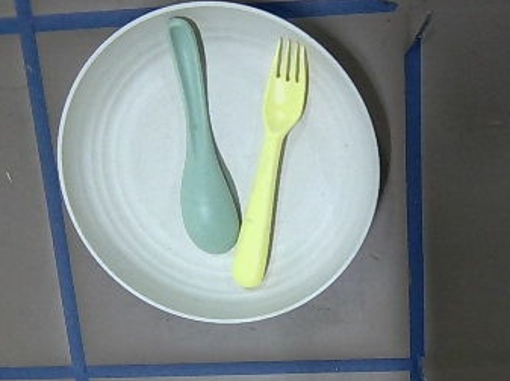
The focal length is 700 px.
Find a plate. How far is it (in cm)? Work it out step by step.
Location: (117, 177)
Opposite edges: (101, 45), (334, 278)
Size in pixels = √((334 − 101)² + (278 − 45)²) = 330 px
Actual size ≈ 20.1 cm
Depth = focal length × actual size / size in pixels = 700 × 20.1 / 330 = 42.6 cm
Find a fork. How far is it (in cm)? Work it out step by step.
Location: (265, 186)
Opposite edges: (250, 287), (295, 42)
Size in pixels = √((295 − 250)² + (287 − 42)²) = 249 px
Actual size ≈ 16.0 cm
Depth = focal length × actual size / size in pixels = 700 × 16.0 / 249 = 45.0 cm
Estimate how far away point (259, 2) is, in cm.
43.2
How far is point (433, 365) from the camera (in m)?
0.49
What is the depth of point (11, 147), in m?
0.46
